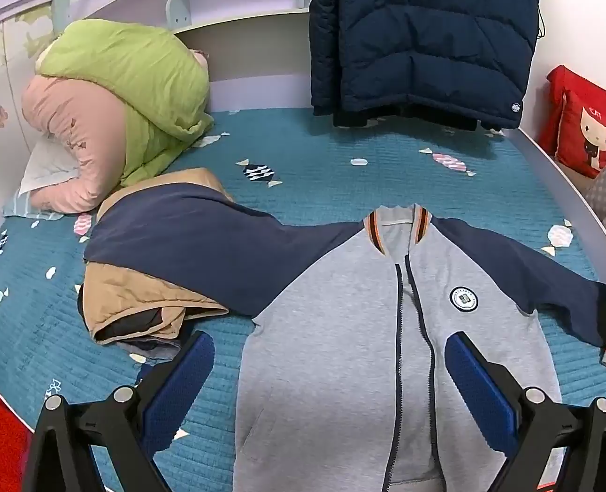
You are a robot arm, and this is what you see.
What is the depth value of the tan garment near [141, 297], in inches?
13.1 inches
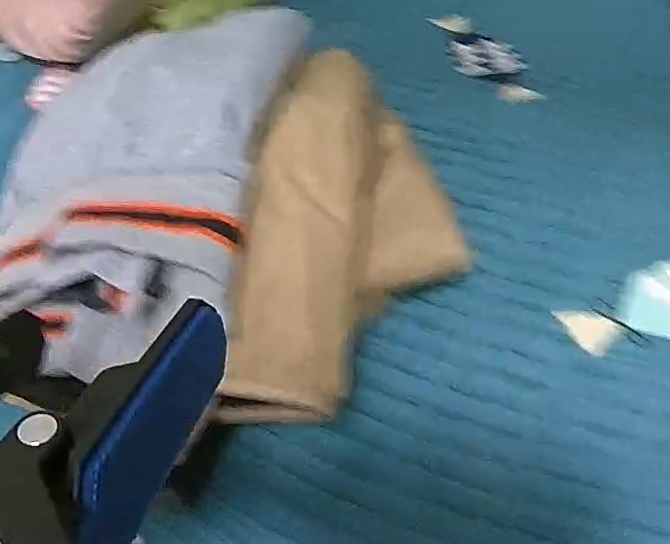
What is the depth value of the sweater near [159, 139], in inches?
12.8 inches
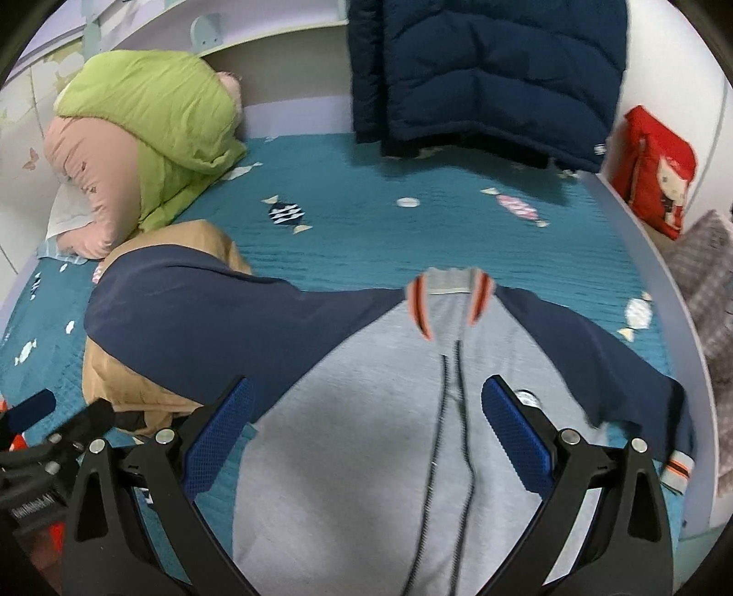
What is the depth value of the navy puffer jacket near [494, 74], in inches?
14.9 inches
